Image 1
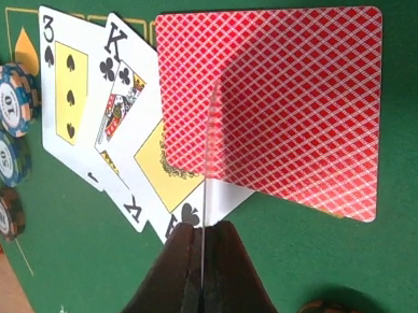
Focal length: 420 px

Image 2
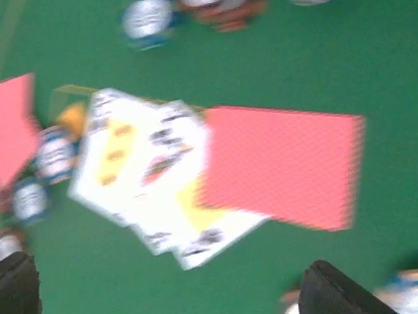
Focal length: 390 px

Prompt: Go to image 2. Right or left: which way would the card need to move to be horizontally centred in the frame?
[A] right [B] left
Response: [A]

